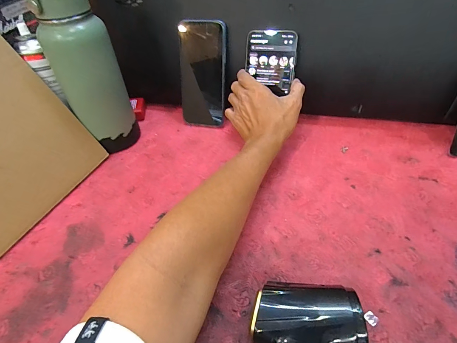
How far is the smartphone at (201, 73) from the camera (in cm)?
48.3
